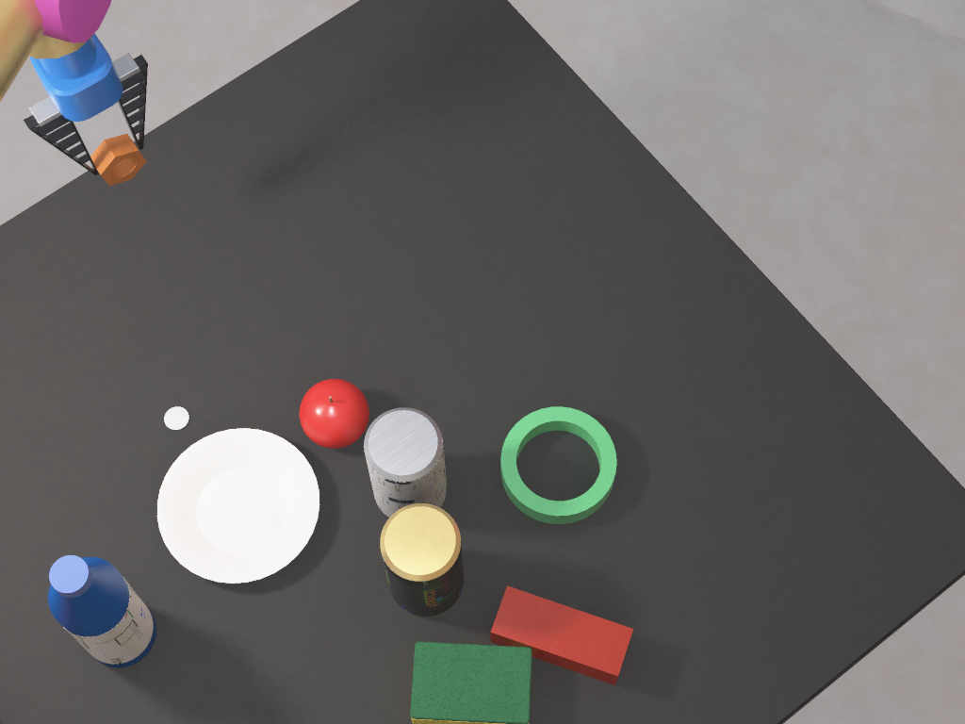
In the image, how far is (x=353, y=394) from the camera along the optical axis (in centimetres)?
143.3

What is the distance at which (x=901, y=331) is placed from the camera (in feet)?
7.888

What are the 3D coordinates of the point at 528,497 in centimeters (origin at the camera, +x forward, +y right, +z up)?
(142.2, 4.0, -12.0)

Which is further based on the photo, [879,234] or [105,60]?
[879,234]

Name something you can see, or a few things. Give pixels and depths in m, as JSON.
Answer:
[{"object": "plate", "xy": [237, 505], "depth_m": 1.442}]

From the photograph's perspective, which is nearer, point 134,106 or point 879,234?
point 134,106

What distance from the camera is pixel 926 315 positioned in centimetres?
241.4

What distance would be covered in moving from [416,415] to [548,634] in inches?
8.56

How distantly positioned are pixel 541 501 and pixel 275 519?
0.238 metres

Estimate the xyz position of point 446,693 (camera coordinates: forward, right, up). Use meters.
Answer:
(1.344, -0.030, -0.277)

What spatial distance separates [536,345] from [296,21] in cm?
130.2

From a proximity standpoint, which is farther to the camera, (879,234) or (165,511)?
(879,234)

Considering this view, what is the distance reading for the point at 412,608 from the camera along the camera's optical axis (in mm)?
1381

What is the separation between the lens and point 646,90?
2.576 metres

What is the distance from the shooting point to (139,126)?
4.494ft

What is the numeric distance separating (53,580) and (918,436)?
1.471m

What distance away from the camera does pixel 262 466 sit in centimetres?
145.4

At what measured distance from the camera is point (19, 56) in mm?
1083
